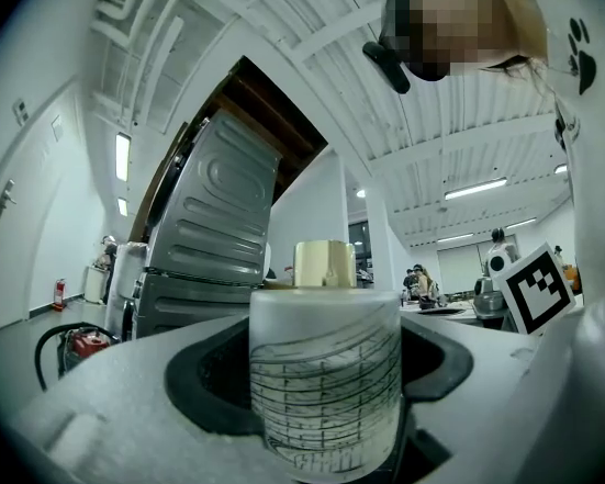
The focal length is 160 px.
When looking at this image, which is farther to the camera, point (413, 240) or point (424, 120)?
point (413, 240)

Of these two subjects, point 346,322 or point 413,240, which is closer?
point 346,322

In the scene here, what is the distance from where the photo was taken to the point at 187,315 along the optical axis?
1.620 ft

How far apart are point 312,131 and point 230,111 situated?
35.54 inches

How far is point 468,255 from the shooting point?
3.853 metres

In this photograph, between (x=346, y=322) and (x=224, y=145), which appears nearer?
(x=346, y=322)

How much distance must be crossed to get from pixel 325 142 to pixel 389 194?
1.835 meters

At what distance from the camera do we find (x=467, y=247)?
390.0 cm

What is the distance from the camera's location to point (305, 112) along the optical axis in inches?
50.01

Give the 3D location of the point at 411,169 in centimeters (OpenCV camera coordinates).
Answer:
(166.8, -112.5, 211.6)

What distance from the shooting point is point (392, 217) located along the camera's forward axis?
3.470 meters

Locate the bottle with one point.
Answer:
(323, 390)

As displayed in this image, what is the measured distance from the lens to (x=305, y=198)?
6.077ft

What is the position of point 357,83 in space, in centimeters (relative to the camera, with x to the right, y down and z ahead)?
(47.8, -147.6, 111.7)

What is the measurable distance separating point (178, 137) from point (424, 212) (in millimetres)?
4416

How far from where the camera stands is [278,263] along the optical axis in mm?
1833

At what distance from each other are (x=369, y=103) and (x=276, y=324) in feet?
6.603

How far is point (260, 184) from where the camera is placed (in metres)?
0.845
